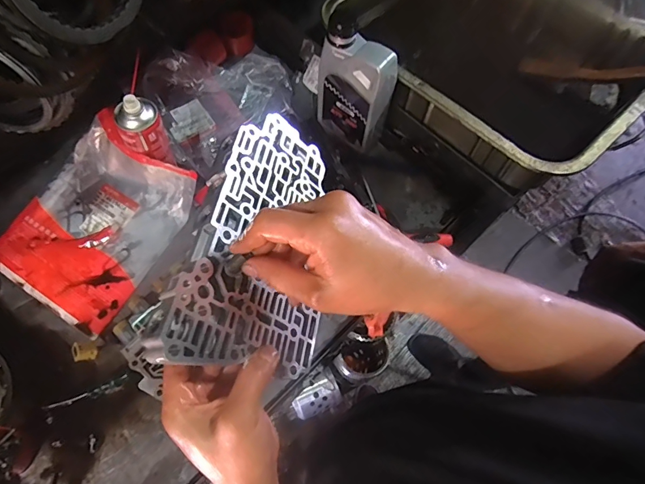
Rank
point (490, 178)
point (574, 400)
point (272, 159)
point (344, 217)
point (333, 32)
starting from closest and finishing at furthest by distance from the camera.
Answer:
point (344, 217)
point (574, 400)
point (272, 159)
point (333, 32)
point (490, 178)

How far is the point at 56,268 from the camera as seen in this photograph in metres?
0.647

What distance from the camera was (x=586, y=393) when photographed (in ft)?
1.059

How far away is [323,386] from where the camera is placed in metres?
1.225

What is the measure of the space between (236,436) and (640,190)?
188.3 centimetres

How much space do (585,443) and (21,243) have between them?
31.05 inches

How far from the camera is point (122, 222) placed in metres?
0.685

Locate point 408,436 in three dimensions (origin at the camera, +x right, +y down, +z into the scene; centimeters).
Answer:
(6.9, 16.2, 34.9)

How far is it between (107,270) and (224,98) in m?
0.392

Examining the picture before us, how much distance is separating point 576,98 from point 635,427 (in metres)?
0.641

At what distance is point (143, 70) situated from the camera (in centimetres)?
76.0

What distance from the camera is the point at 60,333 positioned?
24.15 inches

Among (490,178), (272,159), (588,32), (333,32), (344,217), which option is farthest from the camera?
(588,32)

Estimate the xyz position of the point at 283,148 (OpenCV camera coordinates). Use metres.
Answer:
(-0.040, -0.091, 0.402)

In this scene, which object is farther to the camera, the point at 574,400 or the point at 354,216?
the point at 574,400

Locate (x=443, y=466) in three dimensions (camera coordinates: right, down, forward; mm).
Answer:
(85, 161, 303)

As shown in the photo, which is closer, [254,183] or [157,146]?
[254,183]

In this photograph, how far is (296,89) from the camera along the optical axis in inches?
32.15

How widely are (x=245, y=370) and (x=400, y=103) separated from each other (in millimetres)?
565

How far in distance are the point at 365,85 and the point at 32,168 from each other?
600mm

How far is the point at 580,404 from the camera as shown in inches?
11.99

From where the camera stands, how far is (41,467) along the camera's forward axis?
21.41 inches

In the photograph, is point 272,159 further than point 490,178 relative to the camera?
No
